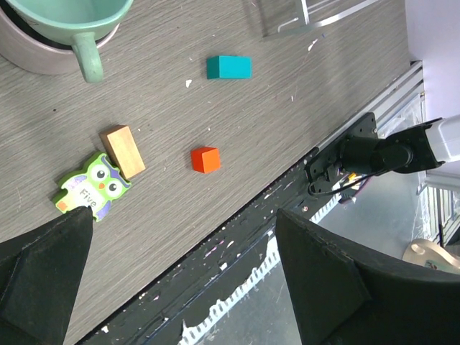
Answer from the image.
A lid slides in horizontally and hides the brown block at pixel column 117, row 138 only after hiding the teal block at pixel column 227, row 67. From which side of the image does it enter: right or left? right
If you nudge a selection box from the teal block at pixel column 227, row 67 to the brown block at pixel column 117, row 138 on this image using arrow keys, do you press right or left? left
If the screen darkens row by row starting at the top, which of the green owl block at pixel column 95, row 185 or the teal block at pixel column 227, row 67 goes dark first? the teal block
